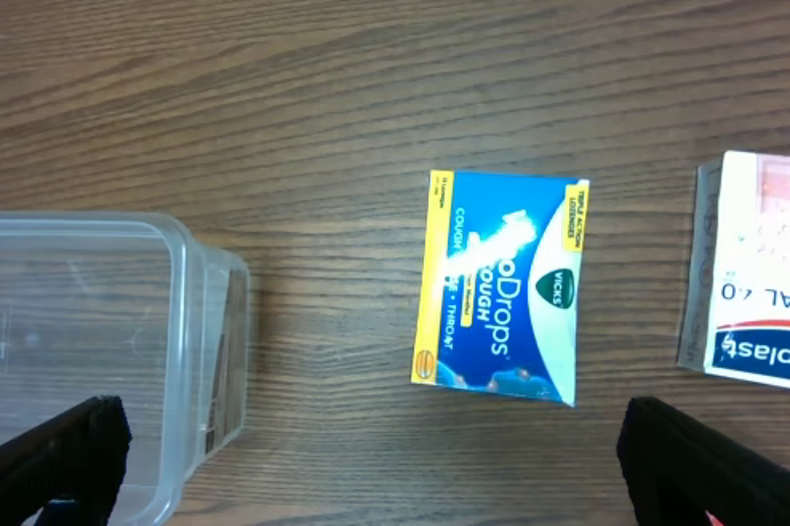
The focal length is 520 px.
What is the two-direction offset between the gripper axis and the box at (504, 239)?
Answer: Right: 0.069 m, down: 0.040 m.
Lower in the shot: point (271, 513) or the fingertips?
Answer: Point (271, 513).
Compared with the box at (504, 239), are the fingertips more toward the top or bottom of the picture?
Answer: Bottom.
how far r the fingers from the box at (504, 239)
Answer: About 0.187 m.
